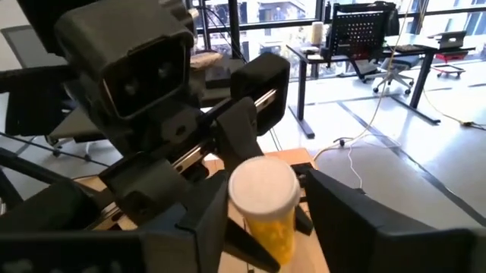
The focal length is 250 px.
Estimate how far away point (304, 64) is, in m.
2.341
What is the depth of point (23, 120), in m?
1.866
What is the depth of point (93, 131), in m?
0.876
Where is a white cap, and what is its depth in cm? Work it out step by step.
Location: (263, 188)
Edge pixels: (264, 156), (264, 220)
Apparent size = 220 - 156 = 64 px
True size ~ 2.6 cm
Distance from the camera = focal length * true size / apparent size = 250 * 2.6 / 64 = 10.2 cm
